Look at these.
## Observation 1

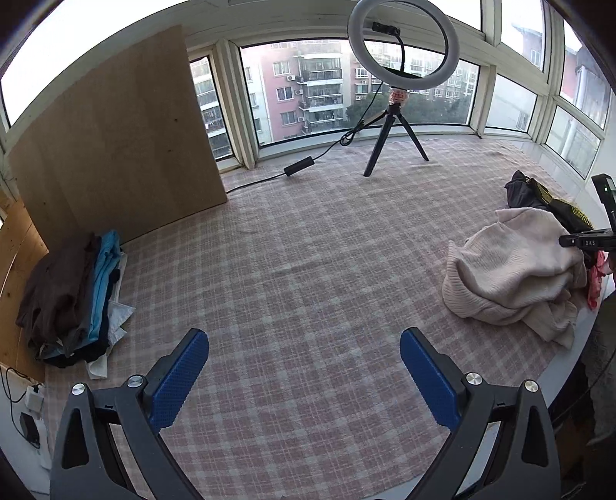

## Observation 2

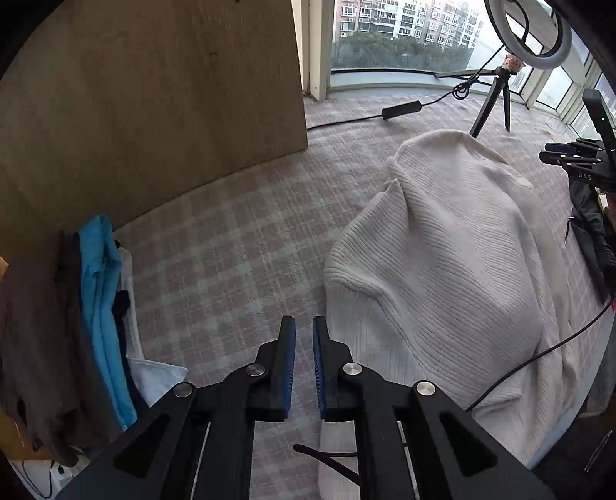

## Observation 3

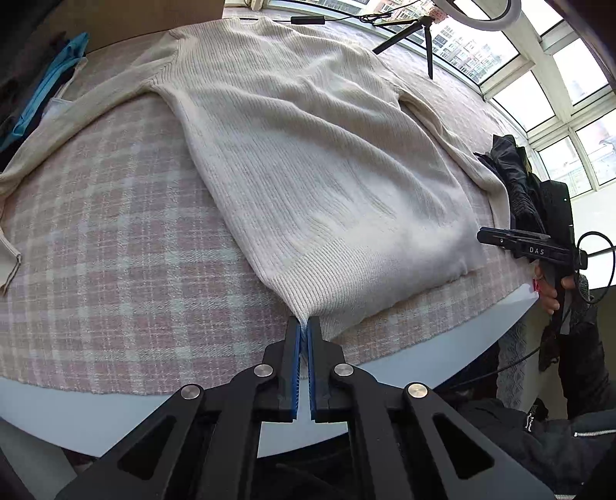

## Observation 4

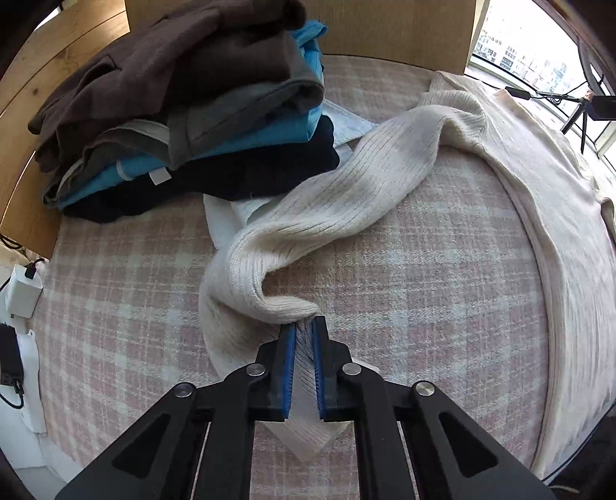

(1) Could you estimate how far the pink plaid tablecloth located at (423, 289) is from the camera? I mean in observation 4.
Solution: 124 millimetres
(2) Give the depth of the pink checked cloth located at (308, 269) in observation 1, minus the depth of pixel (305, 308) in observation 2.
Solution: 133 millimetres
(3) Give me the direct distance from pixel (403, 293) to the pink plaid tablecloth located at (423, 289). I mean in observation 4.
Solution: 13 millimetres
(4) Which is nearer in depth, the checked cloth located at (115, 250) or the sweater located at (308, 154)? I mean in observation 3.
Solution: The checked cloth
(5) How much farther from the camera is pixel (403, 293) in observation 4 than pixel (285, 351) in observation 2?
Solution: 35 millimetres
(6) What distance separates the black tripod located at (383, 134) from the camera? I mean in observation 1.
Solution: 448 millimetres
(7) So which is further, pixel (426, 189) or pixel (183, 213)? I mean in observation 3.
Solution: Pixel (426, 189)
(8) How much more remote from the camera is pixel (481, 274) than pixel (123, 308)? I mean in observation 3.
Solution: 147 millimetres
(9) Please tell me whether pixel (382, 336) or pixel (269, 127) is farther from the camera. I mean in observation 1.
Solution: Pixel (269, 127)
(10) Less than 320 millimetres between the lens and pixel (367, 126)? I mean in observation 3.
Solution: Yes
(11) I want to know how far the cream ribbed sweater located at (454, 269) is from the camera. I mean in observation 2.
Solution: 187 millimetres
